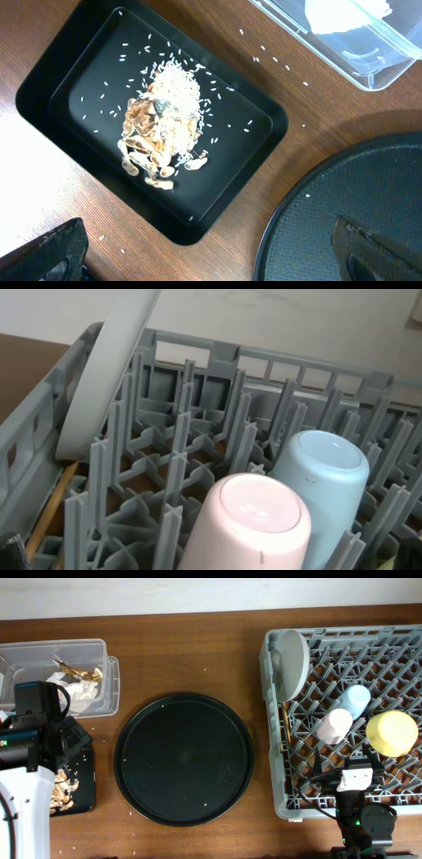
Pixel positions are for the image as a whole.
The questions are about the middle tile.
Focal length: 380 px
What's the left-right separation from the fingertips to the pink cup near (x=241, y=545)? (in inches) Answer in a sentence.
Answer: Seen from the wrist camera, the pink cup near (x=241, y=545) is offset from the fingertips by 0.6 inches to the right.
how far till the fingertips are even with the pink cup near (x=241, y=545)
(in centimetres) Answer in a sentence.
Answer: Counting only the direction the gripper points, the pink cup near (x=241, y=545) is ahead of the jaw tips by 7.0 centimetres.
